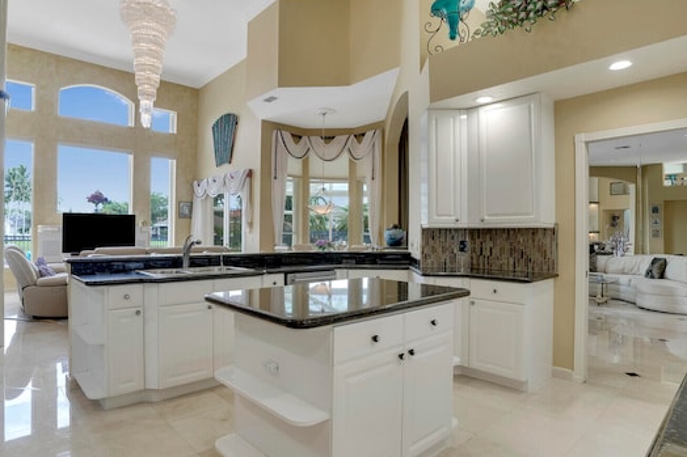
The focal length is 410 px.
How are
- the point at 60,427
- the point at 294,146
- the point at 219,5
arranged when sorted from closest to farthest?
the point at 60,427, the point at 219,5, the point at 294,146

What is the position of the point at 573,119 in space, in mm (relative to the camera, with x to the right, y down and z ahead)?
(1905, -897, 3575)

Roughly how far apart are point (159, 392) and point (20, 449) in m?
0.85

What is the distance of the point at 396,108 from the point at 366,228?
9.33ft

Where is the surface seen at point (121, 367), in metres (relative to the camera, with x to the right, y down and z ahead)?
(-1.51, 0.94, 2.69)

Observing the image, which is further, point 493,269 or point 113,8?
point 113,8

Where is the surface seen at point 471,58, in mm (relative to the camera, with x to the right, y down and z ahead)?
(1004, -1342, 3385)

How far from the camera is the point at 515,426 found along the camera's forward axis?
263cm

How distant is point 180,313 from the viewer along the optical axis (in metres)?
2.89

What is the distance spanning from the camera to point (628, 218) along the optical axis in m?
7.95

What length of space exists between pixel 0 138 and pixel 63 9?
3.27 m

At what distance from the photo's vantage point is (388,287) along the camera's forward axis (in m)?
2.36

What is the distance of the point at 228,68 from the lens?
8.51 m

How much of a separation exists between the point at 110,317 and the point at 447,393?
7.12 ft

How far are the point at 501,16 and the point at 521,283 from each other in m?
2.01

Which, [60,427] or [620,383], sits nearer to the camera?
[60,427]

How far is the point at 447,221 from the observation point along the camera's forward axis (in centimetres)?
378

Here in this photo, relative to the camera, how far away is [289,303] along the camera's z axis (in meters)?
1.86

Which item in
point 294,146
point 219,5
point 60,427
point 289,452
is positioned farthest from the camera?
point 294,146

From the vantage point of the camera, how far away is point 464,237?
4.09 m

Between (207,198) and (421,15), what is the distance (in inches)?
253

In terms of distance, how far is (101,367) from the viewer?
8.75ft

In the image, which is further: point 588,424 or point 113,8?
point 113,8
